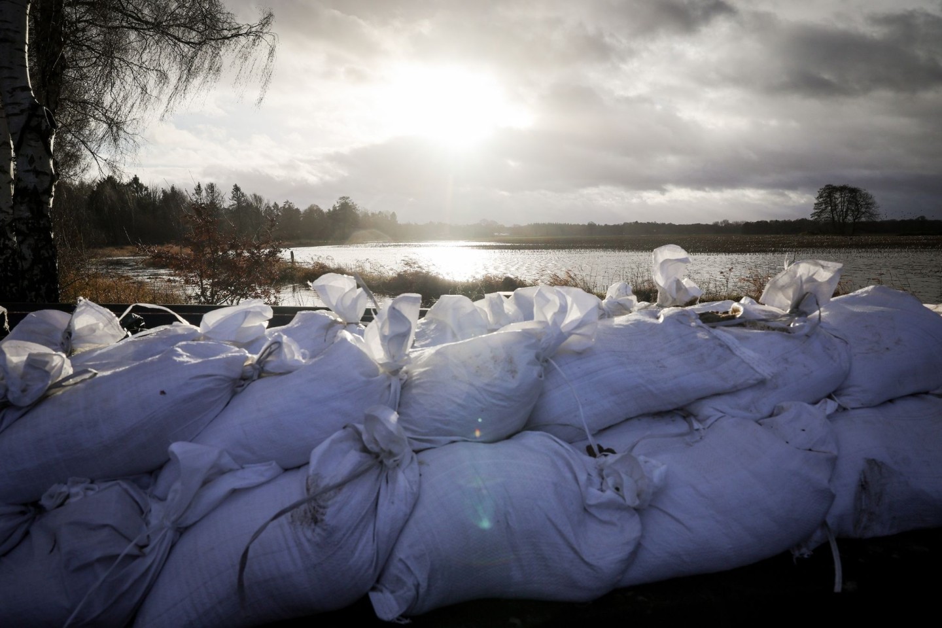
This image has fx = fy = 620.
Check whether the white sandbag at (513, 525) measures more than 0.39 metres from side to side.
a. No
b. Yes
a

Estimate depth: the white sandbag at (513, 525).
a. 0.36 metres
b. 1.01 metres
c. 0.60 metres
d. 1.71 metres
b

